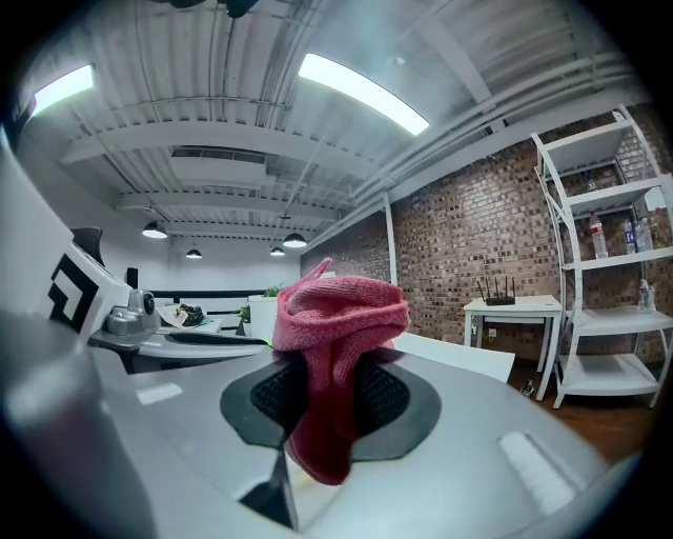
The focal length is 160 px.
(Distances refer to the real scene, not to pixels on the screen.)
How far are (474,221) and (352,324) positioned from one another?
2.189 meters

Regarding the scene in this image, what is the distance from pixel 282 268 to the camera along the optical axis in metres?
4.979

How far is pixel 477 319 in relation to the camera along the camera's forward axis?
4.445ft

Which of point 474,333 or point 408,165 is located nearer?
point 474,333

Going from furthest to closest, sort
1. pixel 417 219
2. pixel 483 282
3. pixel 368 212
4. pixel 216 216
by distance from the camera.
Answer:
1. pixel 216 216
2. pixel 368 212
3. pixel 417 219
4. pixel 483 282

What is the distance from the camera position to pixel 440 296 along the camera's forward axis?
6.147 ft

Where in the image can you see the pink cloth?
(339, 317)

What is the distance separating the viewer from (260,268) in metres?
4.723

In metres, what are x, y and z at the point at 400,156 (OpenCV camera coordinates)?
(0.831, -1.438, 1.744)

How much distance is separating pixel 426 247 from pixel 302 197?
9.124ft

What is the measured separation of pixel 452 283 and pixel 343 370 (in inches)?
86.68

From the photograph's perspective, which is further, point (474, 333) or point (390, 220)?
point (390, 220)

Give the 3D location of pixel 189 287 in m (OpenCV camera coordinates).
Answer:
(-4.394, 0.626, 3.776)

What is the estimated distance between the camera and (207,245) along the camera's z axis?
414.6 centimetres

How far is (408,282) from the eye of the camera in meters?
2.340

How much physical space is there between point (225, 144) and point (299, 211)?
89.06 inches

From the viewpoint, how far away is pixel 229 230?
4.221 metres

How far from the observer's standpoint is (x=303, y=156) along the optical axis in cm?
182.1
